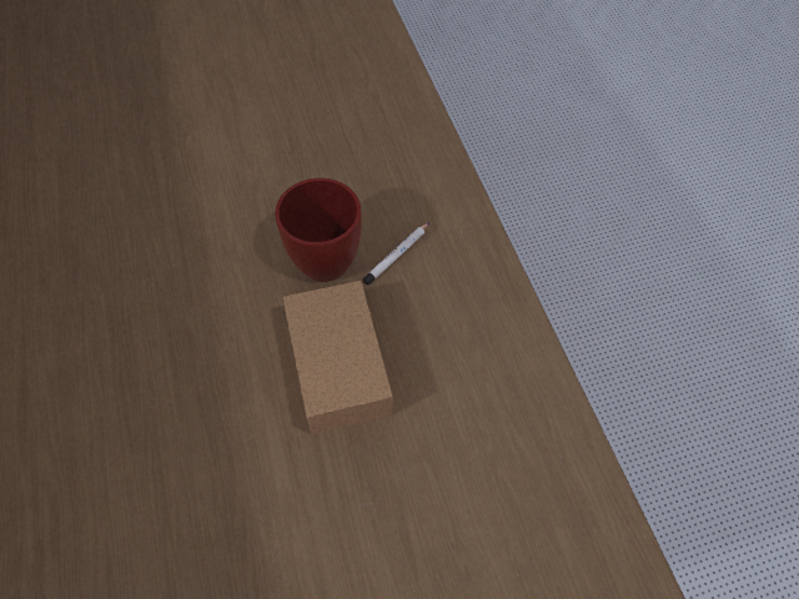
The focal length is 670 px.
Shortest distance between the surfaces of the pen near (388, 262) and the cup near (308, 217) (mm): 21
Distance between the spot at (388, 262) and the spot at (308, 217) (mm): 111
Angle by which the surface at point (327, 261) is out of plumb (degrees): 5
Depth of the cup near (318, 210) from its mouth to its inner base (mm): 92
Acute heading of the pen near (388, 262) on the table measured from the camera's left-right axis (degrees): 49
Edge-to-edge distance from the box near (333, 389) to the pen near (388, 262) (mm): 25
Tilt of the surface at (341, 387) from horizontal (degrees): 0
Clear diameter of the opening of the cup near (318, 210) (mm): 86
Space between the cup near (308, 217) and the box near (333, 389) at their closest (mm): 26
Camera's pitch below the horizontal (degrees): 59
